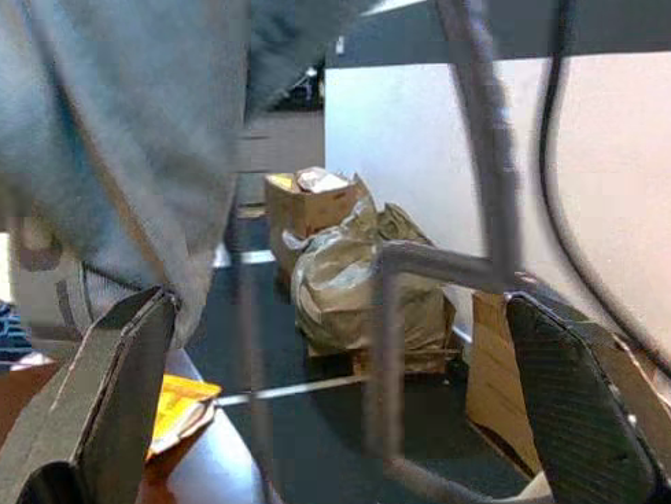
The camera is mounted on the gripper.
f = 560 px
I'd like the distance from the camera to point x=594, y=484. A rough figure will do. Approx. 8 centimetres
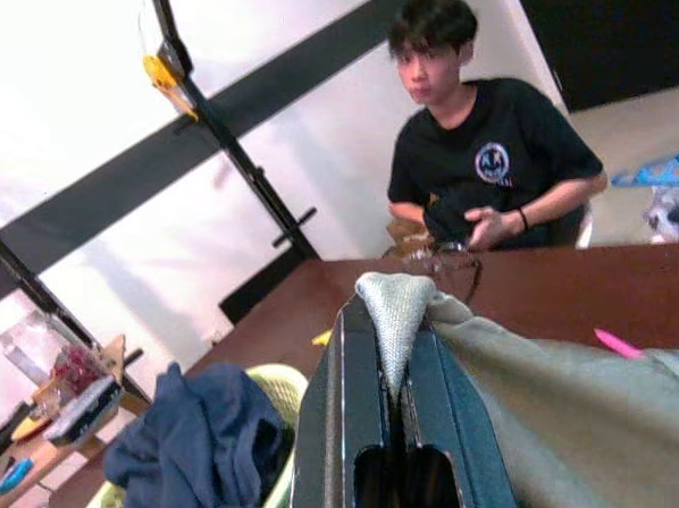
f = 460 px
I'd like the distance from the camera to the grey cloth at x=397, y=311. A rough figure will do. Approx. 9 centimetres
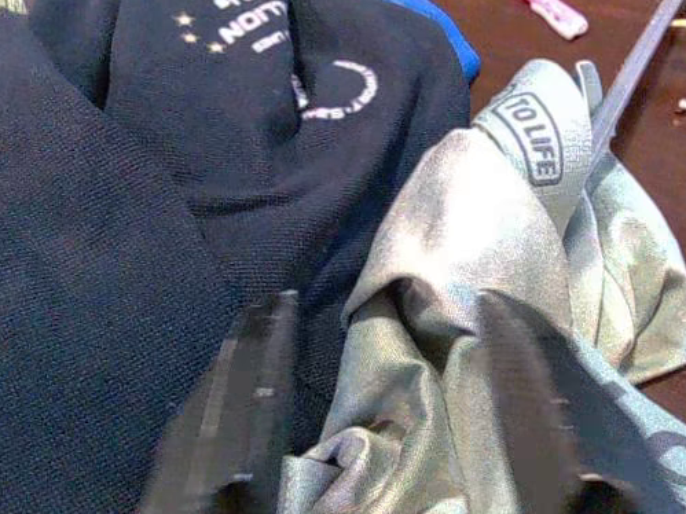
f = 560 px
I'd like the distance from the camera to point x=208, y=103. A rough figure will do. Approx. 17 centimetres
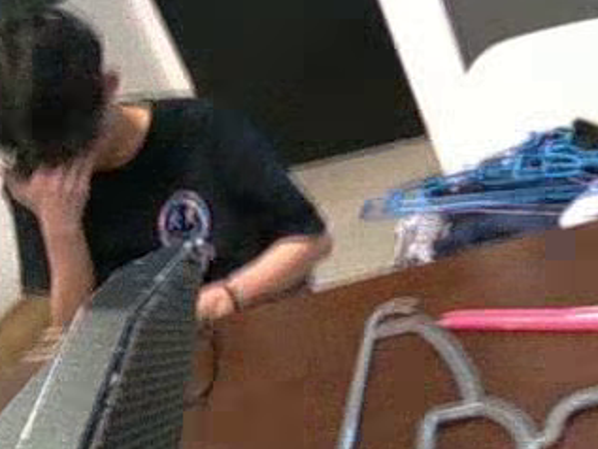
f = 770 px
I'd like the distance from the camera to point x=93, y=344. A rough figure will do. Approx. 9 centimetres
